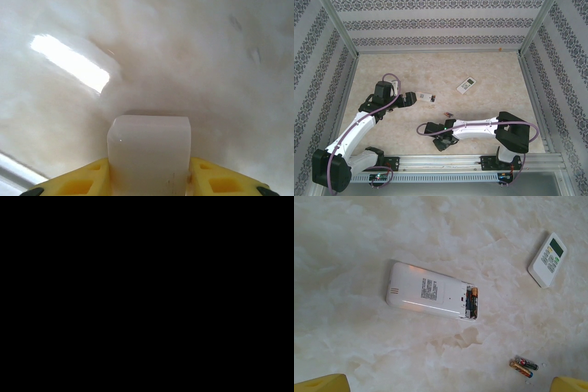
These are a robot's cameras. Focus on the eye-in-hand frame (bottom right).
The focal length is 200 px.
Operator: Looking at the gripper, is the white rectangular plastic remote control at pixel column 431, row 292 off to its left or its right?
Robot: Left, I think.
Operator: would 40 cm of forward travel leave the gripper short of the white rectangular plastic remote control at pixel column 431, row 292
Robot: Nope
